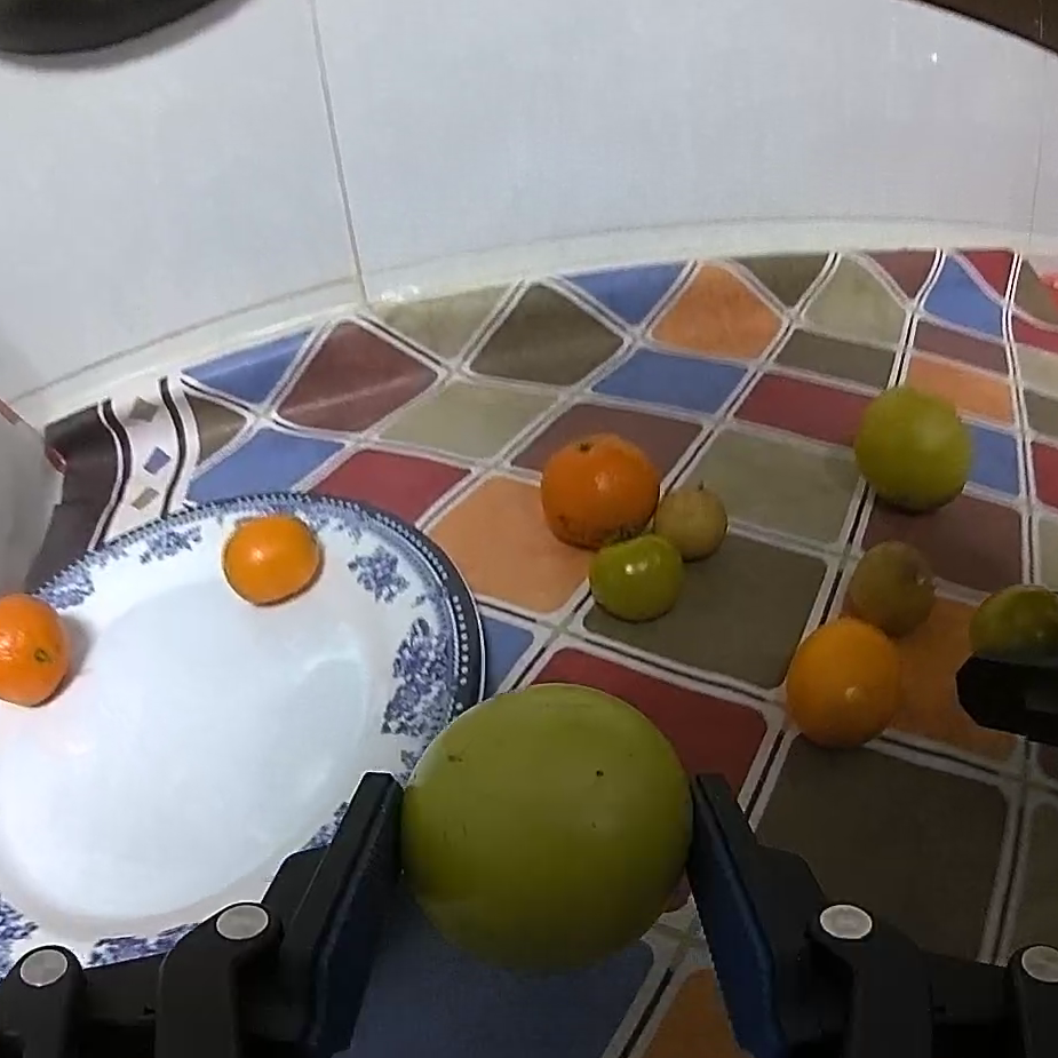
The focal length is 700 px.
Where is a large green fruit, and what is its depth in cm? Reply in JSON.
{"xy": [547, 816], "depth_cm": 9.1}
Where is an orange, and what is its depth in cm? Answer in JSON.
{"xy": [845, 666], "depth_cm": 17.2}
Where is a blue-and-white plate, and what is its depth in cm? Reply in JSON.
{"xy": [209, 733], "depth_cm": 20.4}
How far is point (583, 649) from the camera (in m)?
0.22
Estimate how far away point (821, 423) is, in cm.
31.6
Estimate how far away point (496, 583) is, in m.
0.25
